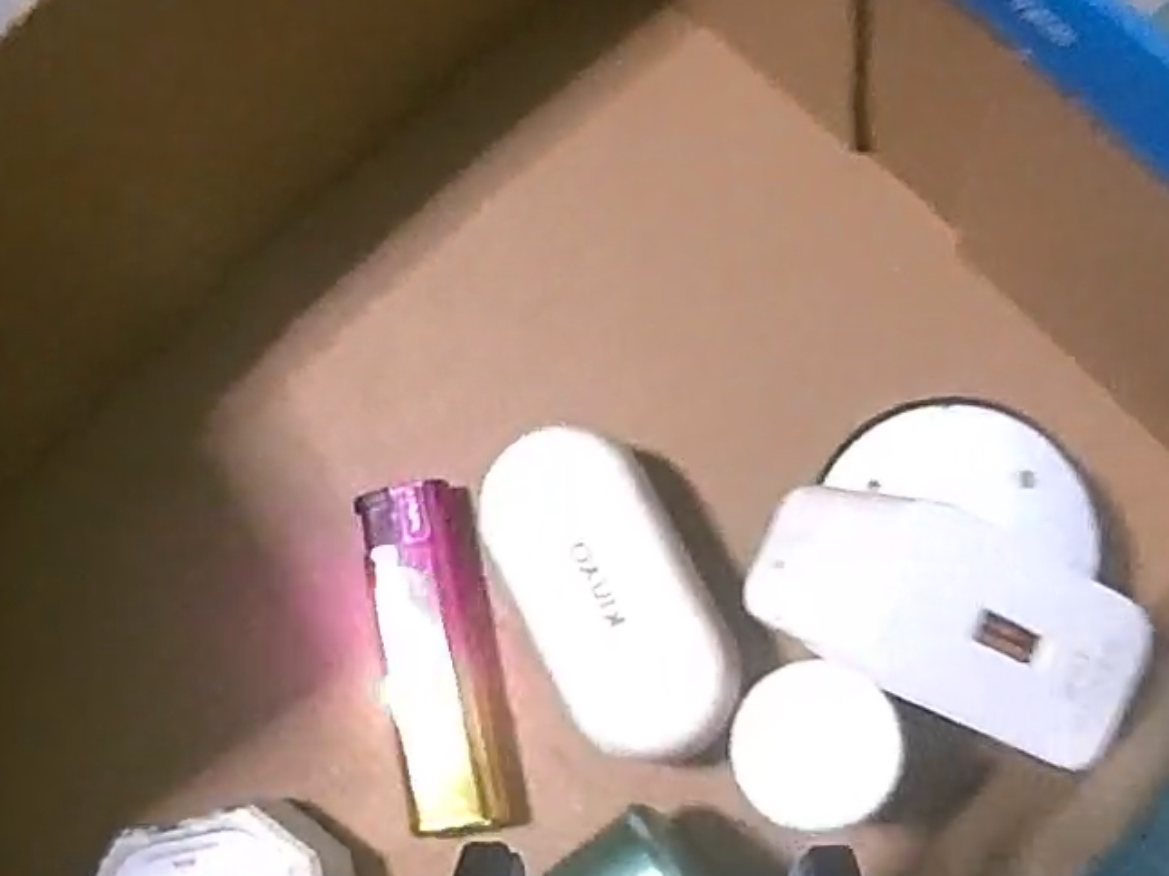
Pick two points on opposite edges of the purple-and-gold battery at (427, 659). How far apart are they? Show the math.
Real span: about 2.6 cm
Endpoints: (382, 667), (496, 649)
Apparent span = sqrt((496 - 382)^2 + (667 - 649)^2) = 115 px
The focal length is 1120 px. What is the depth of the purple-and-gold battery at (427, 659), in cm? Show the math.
Depth = focal length * real span / apparent span = 1120 * 2.6 / 115 = 25.3 cm
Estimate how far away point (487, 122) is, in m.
0.268
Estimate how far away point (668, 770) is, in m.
0.241
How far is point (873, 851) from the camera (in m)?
0.227
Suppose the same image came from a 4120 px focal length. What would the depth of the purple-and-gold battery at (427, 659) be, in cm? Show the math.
Depth = focal length * real span / apparent span = 4120 * 2.6 / 115 = 93.1 cm
